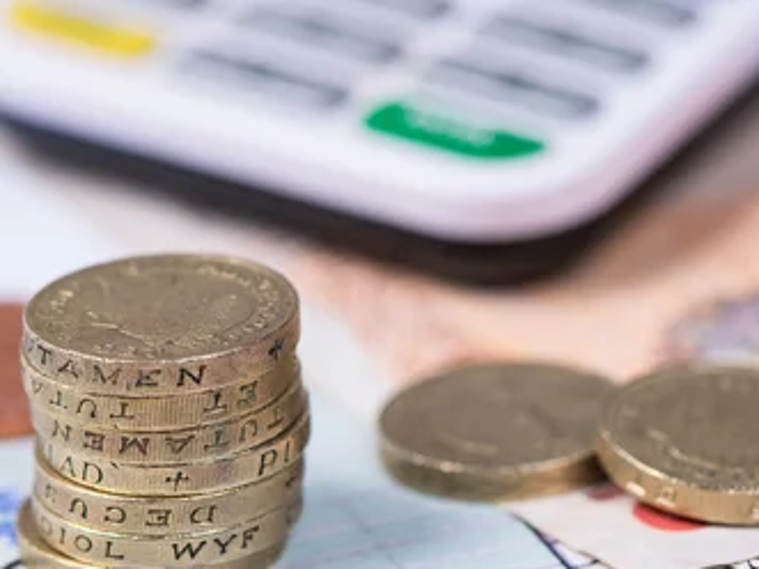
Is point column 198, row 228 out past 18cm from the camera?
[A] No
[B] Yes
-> [B] Yes
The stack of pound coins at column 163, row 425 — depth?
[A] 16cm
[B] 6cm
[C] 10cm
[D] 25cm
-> [D] 25cm
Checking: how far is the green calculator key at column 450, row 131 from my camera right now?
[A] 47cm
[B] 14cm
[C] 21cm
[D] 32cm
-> [D] 32cm
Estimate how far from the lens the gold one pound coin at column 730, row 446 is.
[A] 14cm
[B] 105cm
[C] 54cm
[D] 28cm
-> [D] 28cm
